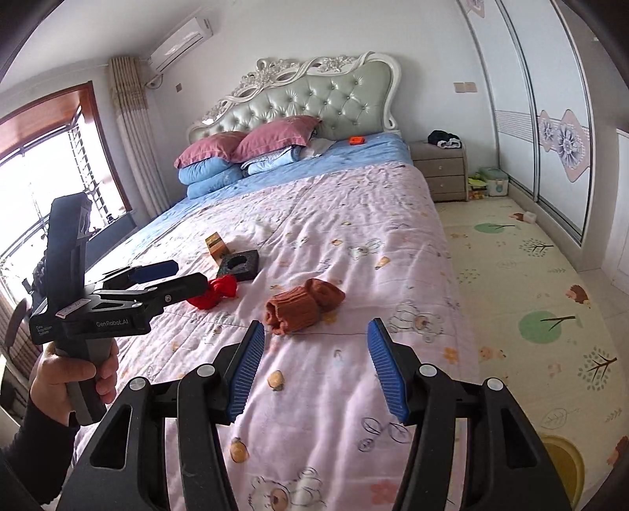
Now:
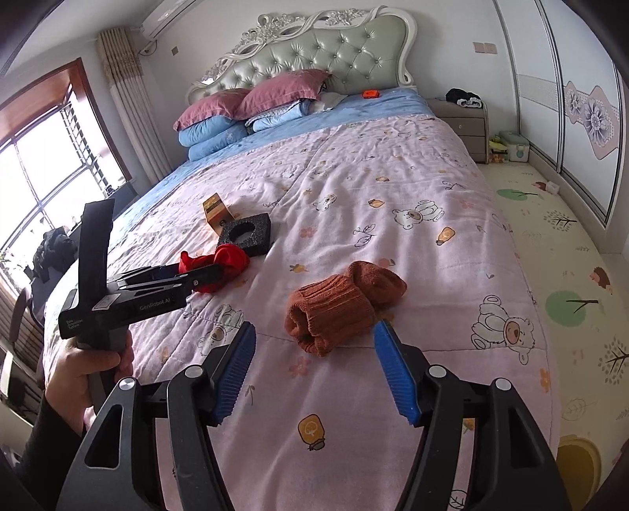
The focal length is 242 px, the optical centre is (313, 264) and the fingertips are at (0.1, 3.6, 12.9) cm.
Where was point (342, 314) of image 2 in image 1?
[297, 306]
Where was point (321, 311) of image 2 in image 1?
[284, 304]
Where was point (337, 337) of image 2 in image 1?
[294, 321]
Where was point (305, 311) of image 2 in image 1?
[274, 304]
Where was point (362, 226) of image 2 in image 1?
[324, 259]
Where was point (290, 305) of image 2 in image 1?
[266, 303]
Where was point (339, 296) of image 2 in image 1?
[296, 296]
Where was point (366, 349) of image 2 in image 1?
[315, 334]
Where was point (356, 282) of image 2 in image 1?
[308, 290]
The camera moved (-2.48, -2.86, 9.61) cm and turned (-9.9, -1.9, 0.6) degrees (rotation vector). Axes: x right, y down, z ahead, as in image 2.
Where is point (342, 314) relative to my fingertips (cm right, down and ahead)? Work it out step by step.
Match in image 1: (297, 306)
Lens distortion: small
With the camera's turn undone = (297, 306) rotated by (9.9, 1.9, -0.6) degrees = (305, 264)
Shift in y = 264 - 314 = -50 px
Pixels from centre = 264 - 264 = 0 px
Depth = (focal length × move down - pixels from centre × move ahead) / shift = (242 × (-2.86) - 0 × 9.61) / (-50) = (-692.12 - 0) / (-50) = -692.12 / (-50) = 13.8 cm
Right of the camera = (x - centre x) × depth / focal length = (342 - 313) × 13.8 / 242 = 1.7 cm
Down from the camera = (y - centre y) × depth / focal length = (314 - 264) × 13.8 / 242 = 2.9 cm
Offset = (right, down, depth) - fingertips = (1.7, 2.9, 13.8) - (0.1, 3.6, 12.9) = (1.6, -0.7, 0.9) cm
Is that point where the fingertips would close? maybe
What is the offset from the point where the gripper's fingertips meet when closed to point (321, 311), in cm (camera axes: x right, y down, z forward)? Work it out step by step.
Match in image 1: (284, 304)
Lens distortion: small
With the camera's turn undone = (284, 304) rotated by (9.9, 1.9, -0.6) degrees = (293, 262)
Shift in y = 262 - 311 = -49 px
Pixels from centre = 262 - 264 = -2 px
Depth = (focal length × move down - pixels from centre × move ahead) / shift = (242 × (-2.86) - (-2) × 9.61) / (-49) = (-692.12 - (-19.22)) / (-49) = -672.9 / (-49) = 13.7 cm
Right of the camera = (x - centre x) × depth / focal length = (321 - 313) × 13.7 / 242 = 0.5 cm
Down from the camera = (y - centre y) × depth / focal length = (311 - 264) × 13.7 / 242 = 2.7 cm
Offset = (right, down, depth) - fingertips = (0.5, 2.7, 13.7) - (0.1, 3.6, 12.9) = (0.4, -0.9, 0.8) cm
Is that point where the fingertips would close? maybe
